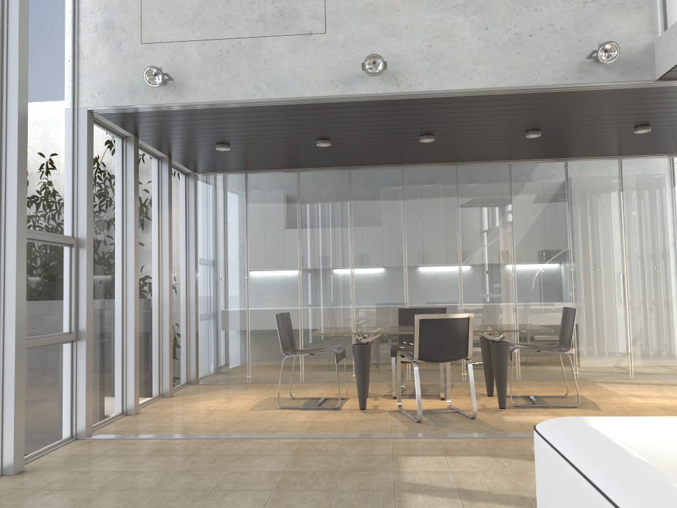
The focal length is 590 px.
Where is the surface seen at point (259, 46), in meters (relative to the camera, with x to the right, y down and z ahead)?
(-0.64, -1.69, 4.77)

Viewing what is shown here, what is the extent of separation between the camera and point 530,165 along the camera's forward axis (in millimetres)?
7271

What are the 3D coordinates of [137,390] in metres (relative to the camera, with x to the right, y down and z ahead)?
(-1.95, 1.32, 5.69)

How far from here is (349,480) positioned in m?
3.52

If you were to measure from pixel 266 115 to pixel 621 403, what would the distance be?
429 cm

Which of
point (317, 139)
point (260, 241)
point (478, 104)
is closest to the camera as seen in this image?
point (478, 104)

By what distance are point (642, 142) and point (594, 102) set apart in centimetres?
188

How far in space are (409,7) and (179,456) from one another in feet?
12.6

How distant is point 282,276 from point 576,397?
3.65 m

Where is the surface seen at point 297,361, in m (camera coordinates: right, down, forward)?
(-0.52, 1.35, 7.37)

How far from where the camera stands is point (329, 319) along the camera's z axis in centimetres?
734

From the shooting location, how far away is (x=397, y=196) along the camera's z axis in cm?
739

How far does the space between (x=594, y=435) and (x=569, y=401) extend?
4.48 m

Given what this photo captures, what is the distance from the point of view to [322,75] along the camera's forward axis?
4.71 metres

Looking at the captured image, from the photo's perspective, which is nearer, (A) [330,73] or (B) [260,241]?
(A) [330,73]

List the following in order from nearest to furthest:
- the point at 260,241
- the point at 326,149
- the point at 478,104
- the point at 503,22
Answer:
the point at 503,22 < the point at 478,104 < the point at 326,149 < the point at 260,241

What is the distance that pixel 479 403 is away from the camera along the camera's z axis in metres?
5.76

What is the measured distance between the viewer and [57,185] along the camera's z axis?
4585 millimetres

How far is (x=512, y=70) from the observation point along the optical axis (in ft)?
15.1

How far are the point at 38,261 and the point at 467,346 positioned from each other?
3.52m

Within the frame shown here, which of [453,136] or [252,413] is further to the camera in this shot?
[453,136]

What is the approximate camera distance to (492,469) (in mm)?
3677

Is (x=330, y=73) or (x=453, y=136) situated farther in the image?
(x=453, y=136)
